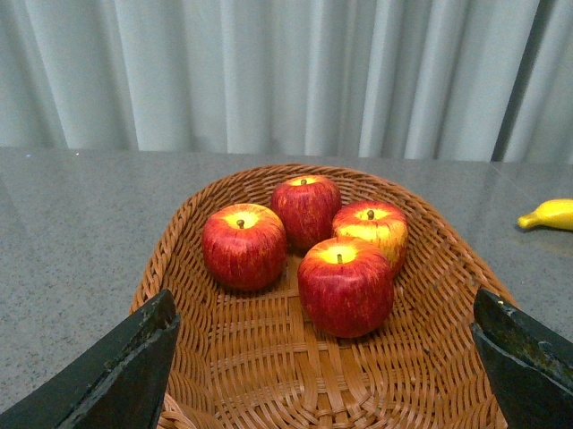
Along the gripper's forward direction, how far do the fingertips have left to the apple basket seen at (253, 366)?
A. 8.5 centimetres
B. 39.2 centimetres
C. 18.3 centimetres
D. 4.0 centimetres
A. 8.5 centimetres
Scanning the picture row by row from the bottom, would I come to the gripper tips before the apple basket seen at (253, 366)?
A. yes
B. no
B. no
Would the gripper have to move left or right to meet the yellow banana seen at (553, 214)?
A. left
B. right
B. right
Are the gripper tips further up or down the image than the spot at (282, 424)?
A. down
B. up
B. up
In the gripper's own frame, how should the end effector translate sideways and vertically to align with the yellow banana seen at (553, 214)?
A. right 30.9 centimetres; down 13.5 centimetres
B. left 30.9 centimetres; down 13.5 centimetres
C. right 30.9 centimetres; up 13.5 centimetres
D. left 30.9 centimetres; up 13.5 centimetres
A. right 30.9 centimetres; down 13.5 centimetres
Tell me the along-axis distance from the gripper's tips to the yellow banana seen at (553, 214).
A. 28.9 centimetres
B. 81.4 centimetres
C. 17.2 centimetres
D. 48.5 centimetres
A. 28.9 centimetres
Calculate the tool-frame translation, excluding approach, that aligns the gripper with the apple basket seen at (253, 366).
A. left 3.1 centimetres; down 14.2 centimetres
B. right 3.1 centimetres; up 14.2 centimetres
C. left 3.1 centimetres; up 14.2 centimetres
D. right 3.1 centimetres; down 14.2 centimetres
A. left 3.1 centimetres; down 14.2 centimetres
